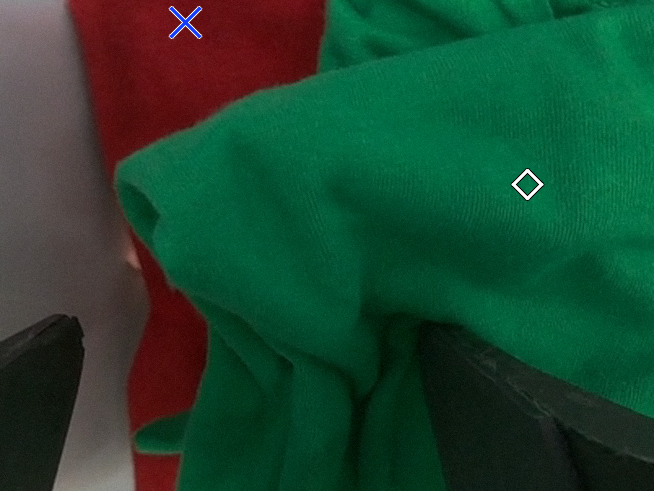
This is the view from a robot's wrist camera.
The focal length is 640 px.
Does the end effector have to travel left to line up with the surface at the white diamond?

No

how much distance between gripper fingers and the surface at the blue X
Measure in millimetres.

84

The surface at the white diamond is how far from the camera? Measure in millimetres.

111

